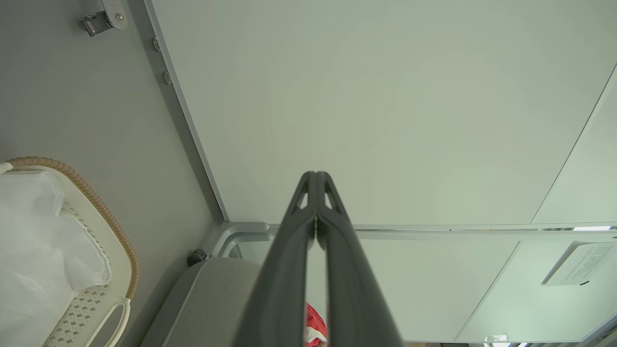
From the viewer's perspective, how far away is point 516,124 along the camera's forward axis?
62.4cm

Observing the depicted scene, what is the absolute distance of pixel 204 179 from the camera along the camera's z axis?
916 mm

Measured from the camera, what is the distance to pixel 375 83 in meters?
0.612

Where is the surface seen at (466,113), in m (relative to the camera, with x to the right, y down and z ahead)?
(0.424, -0.139, 0.623)

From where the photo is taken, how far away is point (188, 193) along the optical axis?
0.820 metres

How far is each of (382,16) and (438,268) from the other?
982 millimetres

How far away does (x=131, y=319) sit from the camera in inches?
22.46

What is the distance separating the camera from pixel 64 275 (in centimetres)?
38.4

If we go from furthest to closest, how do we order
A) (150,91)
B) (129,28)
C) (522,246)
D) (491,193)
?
(522,246), (491,193), (150,91), (129,28)

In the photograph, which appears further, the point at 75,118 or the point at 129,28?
the point at 129,28

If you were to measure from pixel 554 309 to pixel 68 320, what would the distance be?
186.2cm

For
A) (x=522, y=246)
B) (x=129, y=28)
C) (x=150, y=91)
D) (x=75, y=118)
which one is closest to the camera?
(x=75, y=118)

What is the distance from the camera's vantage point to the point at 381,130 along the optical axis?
68.3 cm

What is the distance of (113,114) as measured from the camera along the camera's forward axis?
1.769ft

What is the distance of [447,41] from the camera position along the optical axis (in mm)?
535

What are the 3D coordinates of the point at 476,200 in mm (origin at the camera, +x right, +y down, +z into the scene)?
(573, 121, 790)

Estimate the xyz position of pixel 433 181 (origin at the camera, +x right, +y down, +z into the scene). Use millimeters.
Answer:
(406, 53, 764)

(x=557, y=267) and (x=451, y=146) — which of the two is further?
(x=557, y=267)

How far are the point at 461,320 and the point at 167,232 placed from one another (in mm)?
1497

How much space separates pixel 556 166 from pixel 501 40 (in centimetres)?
45.9

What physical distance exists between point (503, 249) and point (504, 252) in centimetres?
2.1

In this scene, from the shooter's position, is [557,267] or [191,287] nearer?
[191,287]

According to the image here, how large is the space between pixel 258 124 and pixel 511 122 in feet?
2.323
